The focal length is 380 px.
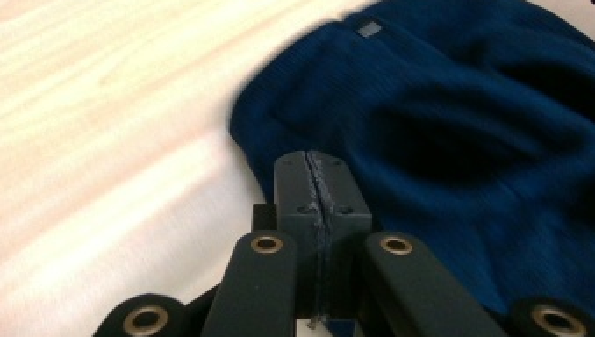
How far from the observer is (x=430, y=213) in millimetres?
126

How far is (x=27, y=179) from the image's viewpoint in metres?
0.16

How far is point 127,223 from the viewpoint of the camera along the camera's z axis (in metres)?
0.15

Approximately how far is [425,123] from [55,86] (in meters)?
0.17

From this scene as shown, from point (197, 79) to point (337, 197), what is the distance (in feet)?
0.42

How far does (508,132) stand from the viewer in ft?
0.46

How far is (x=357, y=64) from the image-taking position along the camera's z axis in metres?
0.16

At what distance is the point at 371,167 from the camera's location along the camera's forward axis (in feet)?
0.45

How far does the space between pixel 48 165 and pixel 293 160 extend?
0.400 ft

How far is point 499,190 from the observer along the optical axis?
5.24 inches

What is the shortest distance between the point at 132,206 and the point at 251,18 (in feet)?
0.40

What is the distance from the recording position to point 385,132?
0.490 feet

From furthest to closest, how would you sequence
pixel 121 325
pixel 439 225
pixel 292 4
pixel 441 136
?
1. pixel 292 4
2. pixel 441 136
3. pixel 439 225
4. pixel 121 325

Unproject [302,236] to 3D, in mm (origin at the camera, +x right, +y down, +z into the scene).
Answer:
(1, 14, 80)

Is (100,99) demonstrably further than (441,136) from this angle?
Yes

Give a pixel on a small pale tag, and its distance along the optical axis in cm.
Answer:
(371, 28), 18.1 cm

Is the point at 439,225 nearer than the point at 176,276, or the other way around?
the point at 439,225

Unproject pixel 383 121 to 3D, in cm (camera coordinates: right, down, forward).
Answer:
(3.3, -1.8, 14.9)
